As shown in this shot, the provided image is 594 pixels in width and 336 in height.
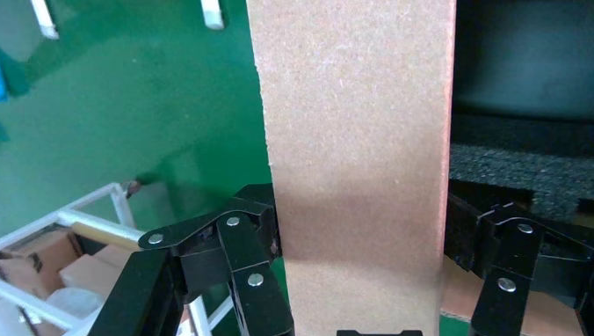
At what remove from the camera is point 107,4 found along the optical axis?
156.5 cm

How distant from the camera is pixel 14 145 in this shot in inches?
105.76

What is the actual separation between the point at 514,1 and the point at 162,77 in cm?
147.7

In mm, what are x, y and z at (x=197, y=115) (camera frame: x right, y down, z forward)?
(-411, -219, 1626)

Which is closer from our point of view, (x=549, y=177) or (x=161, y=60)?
(x=549, y=177)

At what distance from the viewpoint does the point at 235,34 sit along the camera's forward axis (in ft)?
4.340

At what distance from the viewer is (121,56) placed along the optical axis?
1.682 m

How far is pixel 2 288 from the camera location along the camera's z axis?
1.254 metres

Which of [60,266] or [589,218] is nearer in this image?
[589,218]

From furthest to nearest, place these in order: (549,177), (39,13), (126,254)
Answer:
1. (39,13)
2. (126,254)
3. (549,177)

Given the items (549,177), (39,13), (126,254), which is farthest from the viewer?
(39,13)

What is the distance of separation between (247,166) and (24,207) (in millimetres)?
2479

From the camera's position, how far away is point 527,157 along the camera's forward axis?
0.343 m

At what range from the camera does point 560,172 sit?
33.3cm

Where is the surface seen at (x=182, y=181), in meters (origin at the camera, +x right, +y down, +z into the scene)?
(-0.554, 0.065, 1.917)

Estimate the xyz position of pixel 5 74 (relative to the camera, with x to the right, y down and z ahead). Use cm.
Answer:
(-162.8, -52.8, 225.7)

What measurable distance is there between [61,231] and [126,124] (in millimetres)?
573

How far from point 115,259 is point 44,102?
52.62 inches

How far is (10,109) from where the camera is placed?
8.063 ft

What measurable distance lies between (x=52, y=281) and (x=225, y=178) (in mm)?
738

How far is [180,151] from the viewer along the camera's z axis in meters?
1.803

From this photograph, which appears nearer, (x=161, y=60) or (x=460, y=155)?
(x=460, y=155)

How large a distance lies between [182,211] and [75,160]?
822 millimetres
